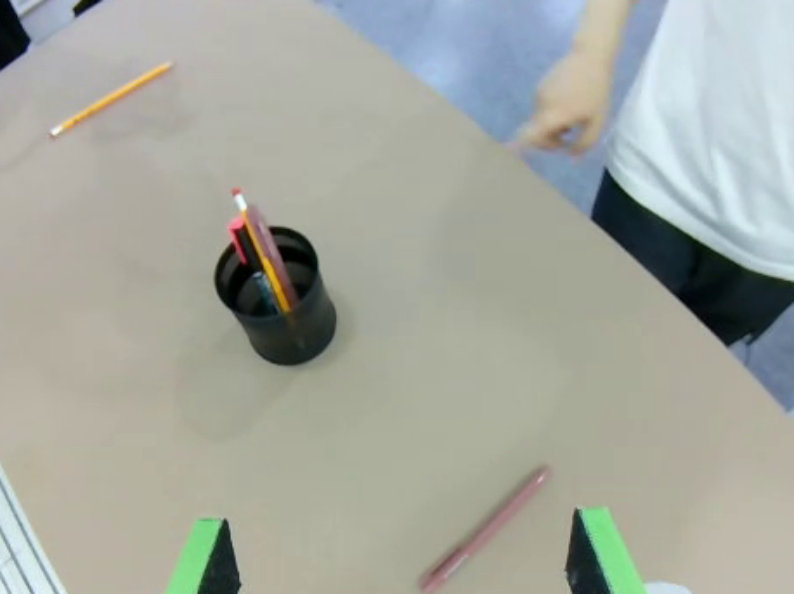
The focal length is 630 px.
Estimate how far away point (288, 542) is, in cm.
49.2
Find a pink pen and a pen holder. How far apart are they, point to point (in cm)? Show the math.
Pink pen: at (540, 475), depth ≈ 49.4 cm
Pen holder: at (293, 336), depth ≈ 50.2 cm
Gap in the image plane ≈ 22.8 cm
Depth gap = 50.2 - 49.4 = 0.8 cm
Distance = sqrt(gap in the image plane^2 + depth gap^2) = sqrt(22.8^2 + 0.8^2) = 22.8 cm
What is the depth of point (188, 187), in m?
0.63
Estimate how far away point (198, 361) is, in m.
0.56
